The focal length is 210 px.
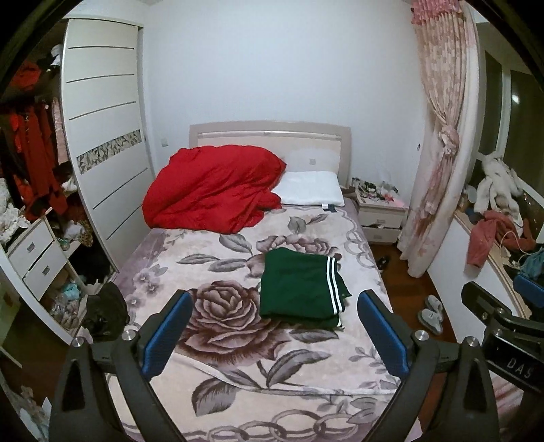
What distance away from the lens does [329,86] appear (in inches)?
56.41

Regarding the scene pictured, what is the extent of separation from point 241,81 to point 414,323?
93.01 inches

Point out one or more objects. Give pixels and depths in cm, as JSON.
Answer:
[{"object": "floral bed blanket", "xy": [218, 258], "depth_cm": 109.4}, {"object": "red duvet", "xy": [214, 187], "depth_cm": 133.5}, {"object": "wardrobe", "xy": [102, 136], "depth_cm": 113.2}]

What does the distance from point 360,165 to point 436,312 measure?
4.675 feet

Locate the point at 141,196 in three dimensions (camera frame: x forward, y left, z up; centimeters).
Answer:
(175.3, 126.4, 33.2)

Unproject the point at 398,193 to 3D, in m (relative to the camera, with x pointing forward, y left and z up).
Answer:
(1.861, -1.310, 0.376)

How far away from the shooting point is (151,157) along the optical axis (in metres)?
1.81

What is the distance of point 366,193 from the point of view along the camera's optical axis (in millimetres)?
1766

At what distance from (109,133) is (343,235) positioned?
195.1 cm

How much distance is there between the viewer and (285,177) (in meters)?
1.72

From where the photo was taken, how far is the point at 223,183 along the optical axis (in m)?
1.35

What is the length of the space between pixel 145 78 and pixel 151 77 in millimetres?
72

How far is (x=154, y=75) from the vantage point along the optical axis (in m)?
1.39

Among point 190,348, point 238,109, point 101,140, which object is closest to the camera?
point 190,348

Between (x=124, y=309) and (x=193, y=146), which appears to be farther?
(x=193, y=146)

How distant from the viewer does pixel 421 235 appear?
55.59 inches

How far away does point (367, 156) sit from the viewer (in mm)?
1707
